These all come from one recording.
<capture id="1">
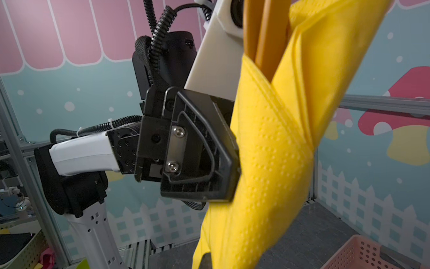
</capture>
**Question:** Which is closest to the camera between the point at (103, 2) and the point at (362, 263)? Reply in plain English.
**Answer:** Of the point at (103, 2) and the point at (362, 263), the shallower in depth is the point at (362, 263).

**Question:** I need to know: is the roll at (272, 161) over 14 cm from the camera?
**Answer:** No

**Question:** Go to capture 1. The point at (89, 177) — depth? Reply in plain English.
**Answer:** The point at (89, 177) is at a depth of 41.9 cm.

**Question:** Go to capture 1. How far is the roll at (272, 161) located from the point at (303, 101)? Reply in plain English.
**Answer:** Taking depth into account, the roll at (272, 161) and the point at (303, 101) are 1.8 cm apart.

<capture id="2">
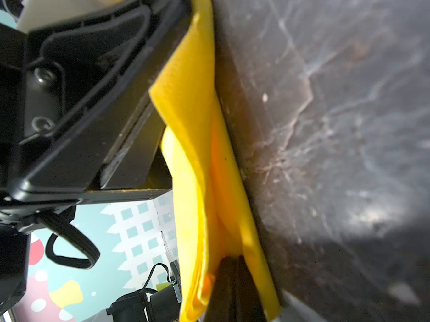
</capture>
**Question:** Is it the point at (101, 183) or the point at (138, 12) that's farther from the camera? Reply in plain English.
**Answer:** Measured from the camera, the farther of the point at (101, 183) and the point at (138, 12) is the point at (101, 183).

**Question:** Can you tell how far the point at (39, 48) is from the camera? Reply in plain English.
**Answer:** The distance from the camera to the point at (39, 48) is 9.0 cm.

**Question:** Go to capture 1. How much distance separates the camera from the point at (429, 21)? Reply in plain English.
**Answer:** The camera sees the point at (429, 21) at a depth of 47.4 cm.

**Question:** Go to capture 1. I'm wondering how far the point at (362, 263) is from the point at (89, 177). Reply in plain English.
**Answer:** A string stretched from the point at (89, 177) to the point at (362, 263) would measure 72.5 cm.

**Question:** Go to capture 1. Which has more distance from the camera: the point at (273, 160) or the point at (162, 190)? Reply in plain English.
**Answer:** Comparing how far the point at (162, 190) and the point at (273, 160) are from the camera, the farther is the point at (162, 190).

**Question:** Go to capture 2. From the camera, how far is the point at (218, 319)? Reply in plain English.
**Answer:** The point at (218, 319) lies at roughly 6.5 cm from the camera.

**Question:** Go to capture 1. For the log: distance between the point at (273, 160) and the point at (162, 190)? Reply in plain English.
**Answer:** In the real scene, the point at (273, 160) and the point at (162, 190) are separated by 9.3 cm, point to point.

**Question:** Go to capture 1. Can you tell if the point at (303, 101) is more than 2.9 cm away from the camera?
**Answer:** Yes

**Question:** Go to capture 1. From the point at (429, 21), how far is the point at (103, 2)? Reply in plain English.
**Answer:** The distance from the point at (429, 21) to the point at (103, 2) is 84.1 cm.

